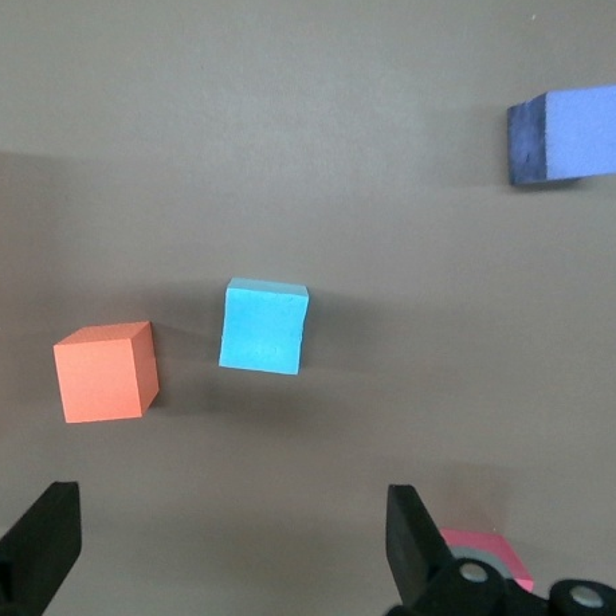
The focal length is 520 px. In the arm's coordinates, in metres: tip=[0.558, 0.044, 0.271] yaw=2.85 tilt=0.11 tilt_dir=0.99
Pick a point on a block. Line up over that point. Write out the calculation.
Block: at (266, 313)
Where the gripper would land: (263, 326)
Offset right in the image ≈ 0.002 m
Offset up in the image ≈ 0.010 m
Image right, in the arm's axes = (cos(yaw), sin(yaw)) = (cos(2.85), sin(2.85)) = (-0.958, 0.287)
Image up, in the arm's axes = (-sin(yaw), cos(yaw)) = (-0.287, -0.958)
Move = offset right × image right + offset up × image up = 0.002 × (-0.958, 0.287) + 0.010 × (-0.287, -0.958) = (-0.005, -0.009) m
Target = tip + move = (0.558, 0.044) + (-0.005, -0.009) = (0.553, 0.035) m
Length of the move = √((-0.005)² + (-0.009)²) = 0.010 m
Already lined up (within 0.02 m)? 0.010 < 0.02, so yes
